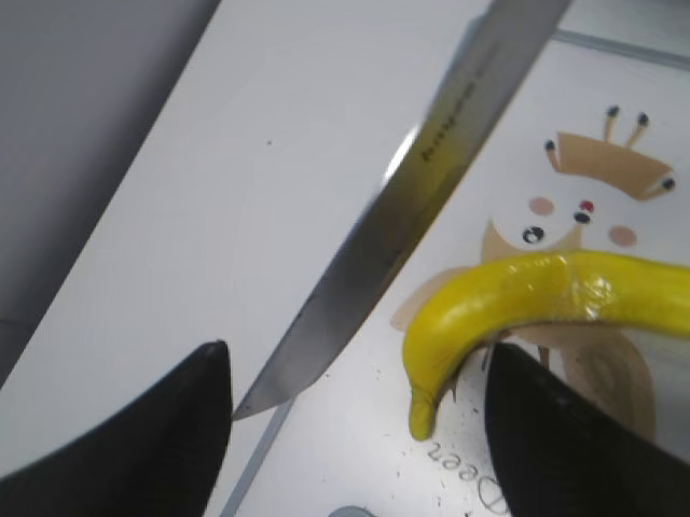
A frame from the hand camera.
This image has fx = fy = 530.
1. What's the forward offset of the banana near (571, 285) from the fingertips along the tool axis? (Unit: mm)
~129 millimetres.
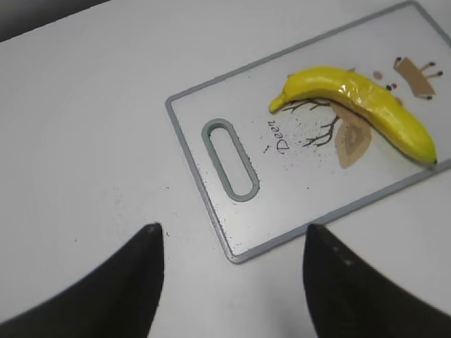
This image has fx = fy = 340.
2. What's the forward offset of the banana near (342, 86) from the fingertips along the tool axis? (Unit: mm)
~297 millimetres.
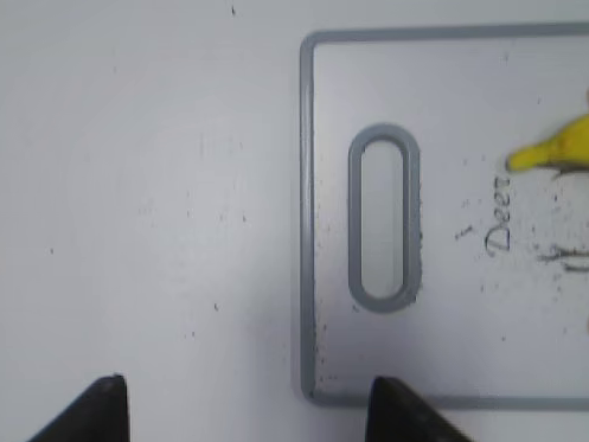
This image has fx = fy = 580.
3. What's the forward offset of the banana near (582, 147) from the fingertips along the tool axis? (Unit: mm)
~207 millimetres.
